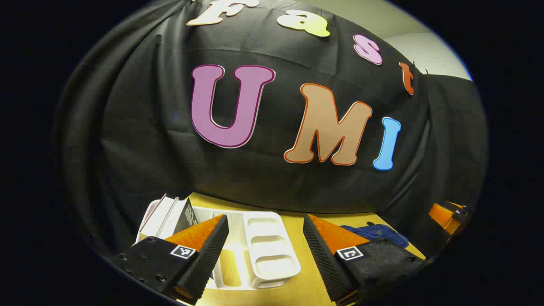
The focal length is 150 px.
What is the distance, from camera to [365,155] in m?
0.51

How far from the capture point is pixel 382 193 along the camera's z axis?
587mm

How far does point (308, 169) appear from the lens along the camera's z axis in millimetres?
515

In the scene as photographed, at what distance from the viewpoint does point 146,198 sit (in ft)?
1.49

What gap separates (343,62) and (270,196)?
656 mm

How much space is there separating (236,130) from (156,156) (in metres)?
0.38

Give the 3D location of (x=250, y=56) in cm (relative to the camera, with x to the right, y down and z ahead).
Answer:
(-6.4, -33.8, 36.6)

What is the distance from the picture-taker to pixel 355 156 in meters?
0.50

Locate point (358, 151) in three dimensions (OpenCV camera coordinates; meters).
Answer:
(0.332, -0.004, 0.498)

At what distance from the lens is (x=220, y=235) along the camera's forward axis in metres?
0.11

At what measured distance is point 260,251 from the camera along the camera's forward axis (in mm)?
261

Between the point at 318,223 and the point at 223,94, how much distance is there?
1.480 feet

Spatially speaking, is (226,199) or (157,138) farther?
(226,199)

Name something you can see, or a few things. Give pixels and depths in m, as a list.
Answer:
- white bookshelf [261,250]: 0.264 m

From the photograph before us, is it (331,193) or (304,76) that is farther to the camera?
(331,193)

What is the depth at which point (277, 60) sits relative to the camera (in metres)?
0.37

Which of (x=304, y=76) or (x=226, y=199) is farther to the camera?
(x=226, y=199)

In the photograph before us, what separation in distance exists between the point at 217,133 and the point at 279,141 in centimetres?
20.7
